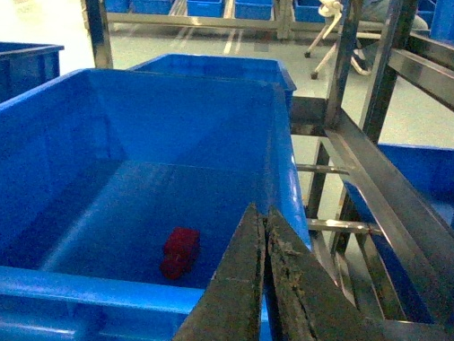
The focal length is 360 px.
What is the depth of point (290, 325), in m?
0.072
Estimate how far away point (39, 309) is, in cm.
17.9
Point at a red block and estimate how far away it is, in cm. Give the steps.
Location: (178, 251)
Endpoints: (175, 279), (185, 228)
Apparent size = sqrt((185 - 175)^2 + (279 - 228)^2) = 52 px
Physical size: about 5.9 cm
Distance = focal length * physical size / apparent size = 360 * 5.9 / 52 = 40.8 cm
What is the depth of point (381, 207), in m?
0.596
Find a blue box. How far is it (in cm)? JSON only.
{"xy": [69, 287], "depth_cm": 17.1}
